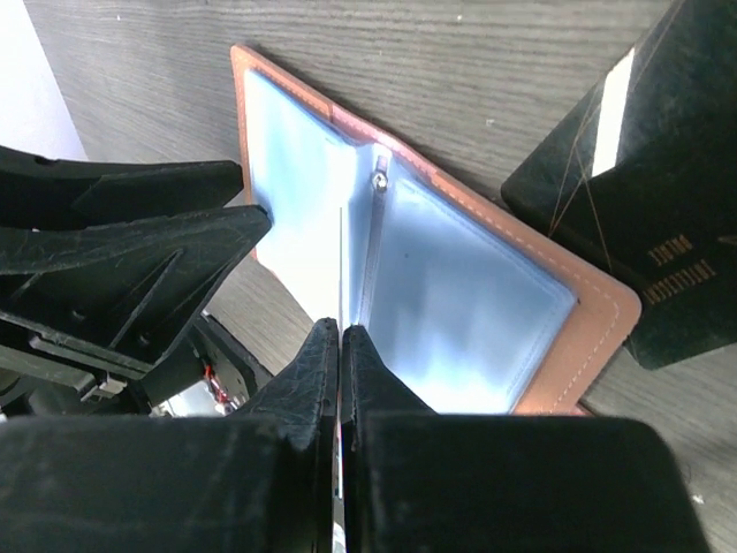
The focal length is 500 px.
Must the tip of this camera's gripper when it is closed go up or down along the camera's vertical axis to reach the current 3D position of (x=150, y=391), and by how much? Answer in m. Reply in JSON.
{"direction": "down", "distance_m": 0.075}

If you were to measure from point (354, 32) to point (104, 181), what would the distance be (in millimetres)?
123

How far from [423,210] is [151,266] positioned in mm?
115

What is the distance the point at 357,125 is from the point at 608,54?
7.5cm

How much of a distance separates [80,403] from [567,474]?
0.414 meters

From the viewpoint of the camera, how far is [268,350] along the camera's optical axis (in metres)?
0.321

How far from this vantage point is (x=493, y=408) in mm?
150

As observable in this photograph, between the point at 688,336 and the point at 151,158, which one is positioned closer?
the point at 688,336

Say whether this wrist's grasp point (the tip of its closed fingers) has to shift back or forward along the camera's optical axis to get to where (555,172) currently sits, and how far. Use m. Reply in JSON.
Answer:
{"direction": "back", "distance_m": 0.041}

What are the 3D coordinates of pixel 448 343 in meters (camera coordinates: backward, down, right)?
(-0.153, 0.021, 0.024)

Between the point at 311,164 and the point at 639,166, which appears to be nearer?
the point at 639,166

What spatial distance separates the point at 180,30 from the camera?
21.9cm

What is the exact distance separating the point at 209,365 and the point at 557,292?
1.206 feet

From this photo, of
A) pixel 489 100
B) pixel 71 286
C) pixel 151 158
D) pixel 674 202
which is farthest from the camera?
pixel 151 158

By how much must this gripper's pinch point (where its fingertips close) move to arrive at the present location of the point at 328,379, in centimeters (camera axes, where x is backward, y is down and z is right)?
(5.2, 0.3, 0.0)

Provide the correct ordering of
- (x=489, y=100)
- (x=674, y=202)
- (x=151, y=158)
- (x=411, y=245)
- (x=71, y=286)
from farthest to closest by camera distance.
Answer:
(x=151, y=158) → (x=71, y=286) → (x=411, y=245) → (x=489, y=100) → (x=674, y=202)

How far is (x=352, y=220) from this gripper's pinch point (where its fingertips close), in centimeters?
3.6

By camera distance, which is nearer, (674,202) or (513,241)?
(674,202)

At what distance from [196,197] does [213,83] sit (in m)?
0.051

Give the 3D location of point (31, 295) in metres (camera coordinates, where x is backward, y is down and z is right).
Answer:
(-0.171, 0.007, -0.119)

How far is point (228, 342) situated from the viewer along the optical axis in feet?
1.271

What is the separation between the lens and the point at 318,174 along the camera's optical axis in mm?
165

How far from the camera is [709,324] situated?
0.318 feet

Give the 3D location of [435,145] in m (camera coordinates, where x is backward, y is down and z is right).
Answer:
(-0.132, -0.034, 0.018)

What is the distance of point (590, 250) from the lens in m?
0.110

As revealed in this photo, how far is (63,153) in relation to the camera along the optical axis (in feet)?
1.869

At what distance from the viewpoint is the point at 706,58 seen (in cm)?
8.0
